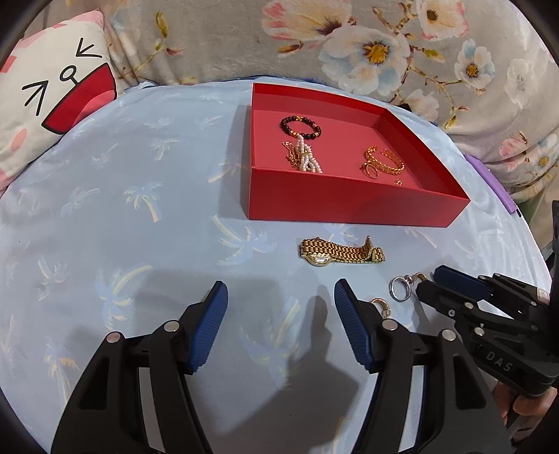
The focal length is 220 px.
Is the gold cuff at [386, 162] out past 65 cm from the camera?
no
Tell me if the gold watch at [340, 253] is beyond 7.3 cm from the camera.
yes
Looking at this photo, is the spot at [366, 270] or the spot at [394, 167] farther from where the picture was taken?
the spot at [394, 167]
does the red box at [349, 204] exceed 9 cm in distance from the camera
yes
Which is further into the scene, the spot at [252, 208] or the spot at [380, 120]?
the spot at [380, 120]
